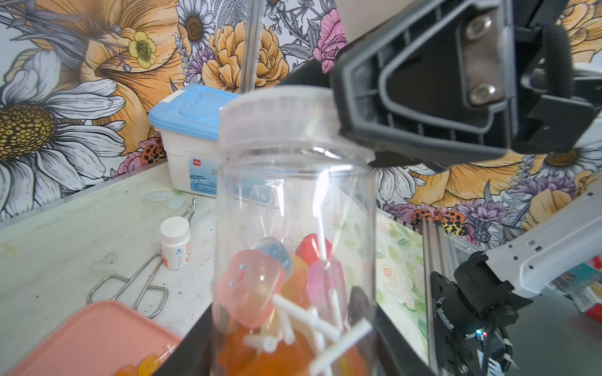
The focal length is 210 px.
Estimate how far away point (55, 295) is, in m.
0.301
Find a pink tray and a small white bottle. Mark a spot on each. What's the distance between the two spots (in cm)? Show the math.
Pink tray: at (107, 337), depth: about 27.8 cm
Small white bottle: at (174, 229), depth: about 33.6 cm
Offset in the image plane: about 13.4 cm
Depth offset = 33.6 - 27.8 = 5.8 cm
Straight-line distance = sqrt(offset in the image plane^2 + depth offset^2) = sqrt(13.4^2 + 5.8^2) = 14.6 cm
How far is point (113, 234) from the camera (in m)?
0.392
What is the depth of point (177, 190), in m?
0.513
